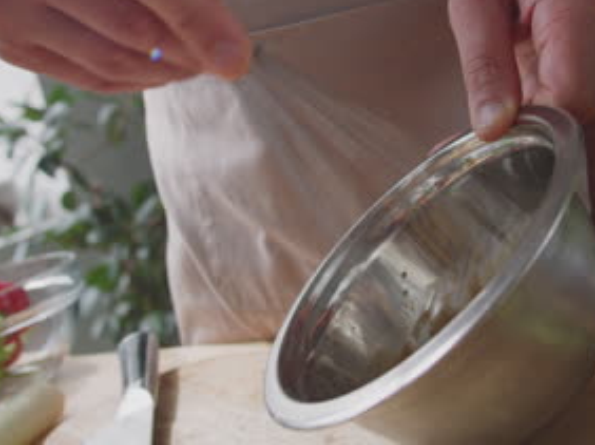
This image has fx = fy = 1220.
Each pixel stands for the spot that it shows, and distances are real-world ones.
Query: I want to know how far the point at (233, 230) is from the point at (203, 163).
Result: about 5 cm
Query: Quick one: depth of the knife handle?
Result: about 82 cm
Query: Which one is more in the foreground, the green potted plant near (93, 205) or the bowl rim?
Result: the bowl rim
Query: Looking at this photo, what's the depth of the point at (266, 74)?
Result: about 85 cm
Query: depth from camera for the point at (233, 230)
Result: about 90 cm
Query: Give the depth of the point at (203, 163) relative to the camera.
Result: about 89 cm
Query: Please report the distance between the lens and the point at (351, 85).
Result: about 84 cm
